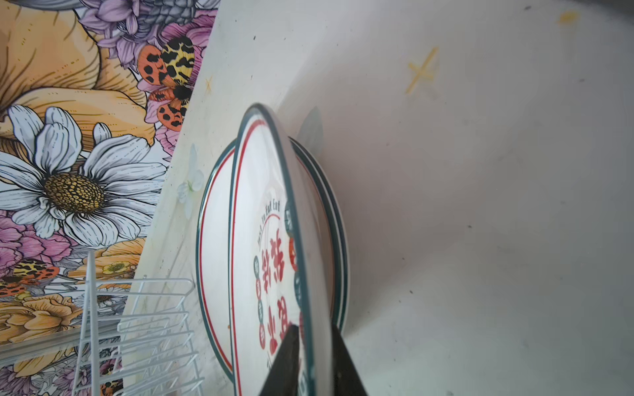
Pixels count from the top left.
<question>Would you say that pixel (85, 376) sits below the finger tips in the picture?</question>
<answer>Yes.</answer>
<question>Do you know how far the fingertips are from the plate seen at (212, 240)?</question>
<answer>Right now, the plate seen at (212, 240) is 18.5 centimetres from the gripper tips.</answer>
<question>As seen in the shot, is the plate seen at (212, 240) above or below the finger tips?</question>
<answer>The plate seen at (212, 240) appears above the finger tips in the shot.</answer>
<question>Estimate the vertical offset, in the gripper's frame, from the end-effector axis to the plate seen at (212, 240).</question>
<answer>The up/down move of the end effector in its own frame that lines it up with the plate seen at (212, 240) is 5.0 centimetres down.</answer>
